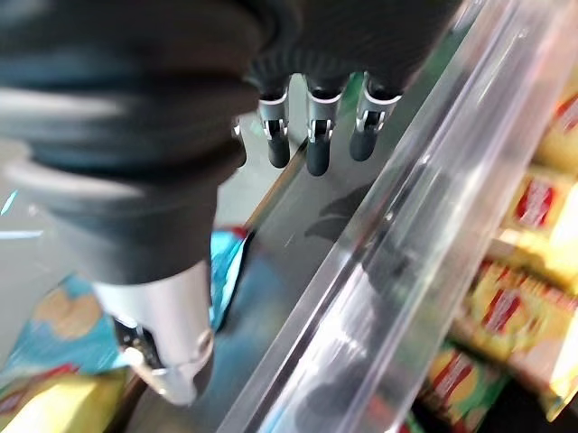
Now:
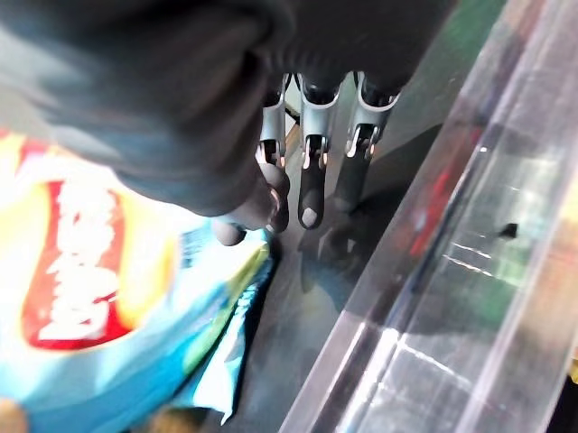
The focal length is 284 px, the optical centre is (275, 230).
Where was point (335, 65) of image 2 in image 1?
on the gripper
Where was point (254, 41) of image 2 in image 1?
on the gripper
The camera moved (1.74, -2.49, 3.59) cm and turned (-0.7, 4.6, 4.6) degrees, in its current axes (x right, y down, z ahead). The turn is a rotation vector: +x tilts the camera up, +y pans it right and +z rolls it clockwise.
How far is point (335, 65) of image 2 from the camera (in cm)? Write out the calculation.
Same point in image 1: it moves with the camera, so can't triangulate
Depth by eye: about 7.1 cm
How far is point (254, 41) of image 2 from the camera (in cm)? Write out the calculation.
Same point in image 1: it moves with the camera, so can't triangulate
Depth by eye: about 5.3 cm
